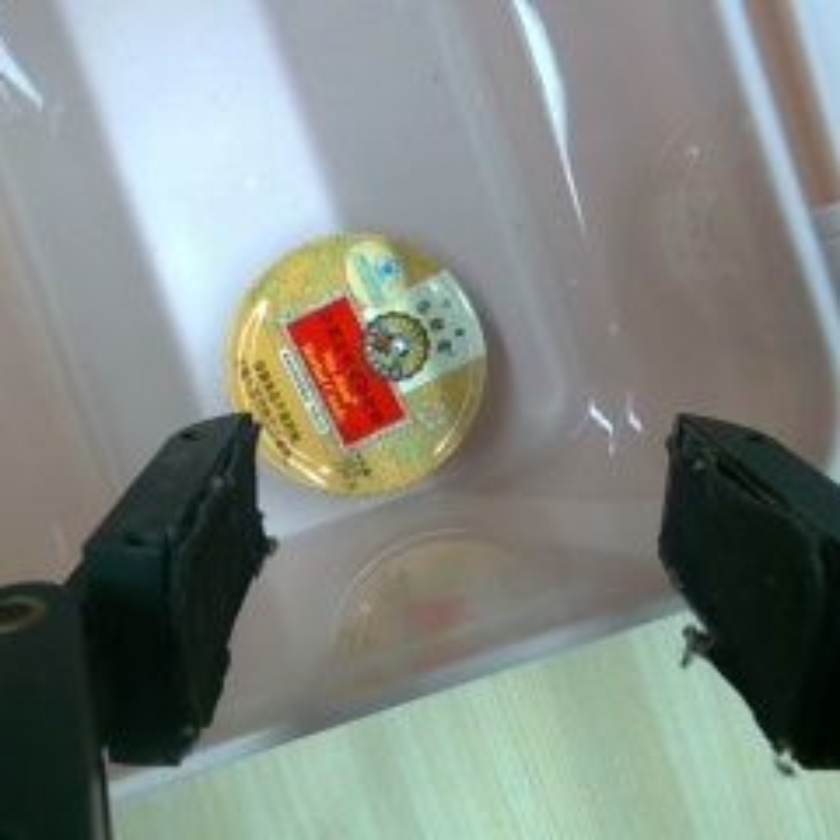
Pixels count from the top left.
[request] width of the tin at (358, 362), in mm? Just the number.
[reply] 67
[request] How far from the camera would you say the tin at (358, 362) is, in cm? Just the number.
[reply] 20.0
